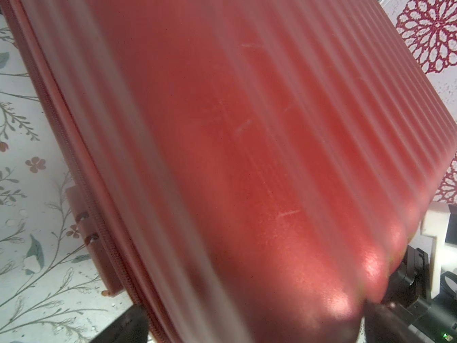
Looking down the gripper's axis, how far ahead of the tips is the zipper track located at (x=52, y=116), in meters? About 0.039 meters, forward only.
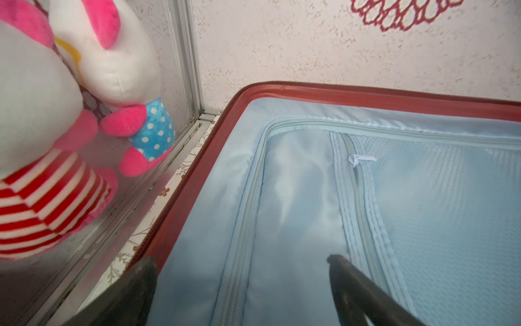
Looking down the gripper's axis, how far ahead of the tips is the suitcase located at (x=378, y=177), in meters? About 0.067 meters, forward only.
